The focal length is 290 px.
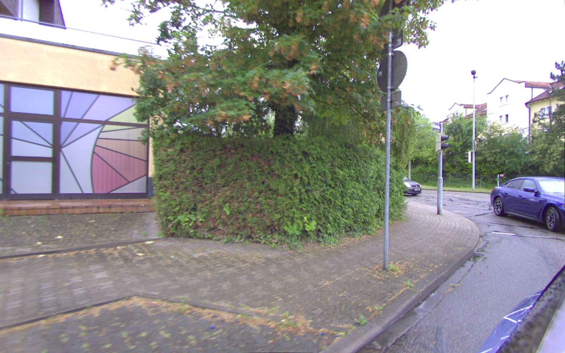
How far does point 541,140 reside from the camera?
89.6ft

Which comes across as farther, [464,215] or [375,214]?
[464,215]

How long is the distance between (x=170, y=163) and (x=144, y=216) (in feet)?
7.50

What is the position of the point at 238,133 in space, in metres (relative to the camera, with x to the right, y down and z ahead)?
(-0.82, -0.77, 5.93)

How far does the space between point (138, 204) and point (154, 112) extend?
9.59 ft

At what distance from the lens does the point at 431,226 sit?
301 inches

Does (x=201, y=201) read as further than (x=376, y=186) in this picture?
No

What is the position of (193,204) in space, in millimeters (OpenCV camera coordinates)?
(-1554, 541, 5308)

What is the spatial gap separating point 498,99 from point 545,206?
54747 millimetres

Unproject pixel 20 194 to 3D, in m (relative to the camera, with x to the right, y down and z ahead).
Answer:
(-6.59, 0.52, 7.47)

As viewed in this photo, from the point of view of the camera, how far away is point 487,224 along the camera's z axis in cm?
877

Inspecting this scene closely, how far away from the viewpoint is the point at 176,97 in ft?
16.8

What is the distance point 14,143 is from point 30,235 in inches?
141

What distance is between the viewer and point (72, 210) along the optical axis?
6.77m

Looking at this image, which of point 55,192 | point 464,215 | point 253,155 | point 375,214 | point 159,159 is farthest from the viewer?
point 464,215

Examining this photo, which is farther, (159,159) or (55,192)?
(55,192)

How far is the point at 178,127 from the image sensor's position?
525 centimetres

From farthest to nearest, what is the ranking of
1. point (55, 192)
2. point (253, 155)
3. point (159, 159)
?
point (55, 192) > point (159, 159) > point (253, 155)

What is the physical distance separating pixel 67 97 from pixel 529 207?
1401 centimetres

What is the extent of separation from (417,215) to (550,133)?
2878cm

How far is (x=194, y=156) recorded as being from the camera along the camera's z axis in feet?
17.2

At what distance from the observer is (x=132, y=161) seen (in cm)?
848

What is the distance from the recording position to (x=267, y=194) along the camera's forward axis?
505cm
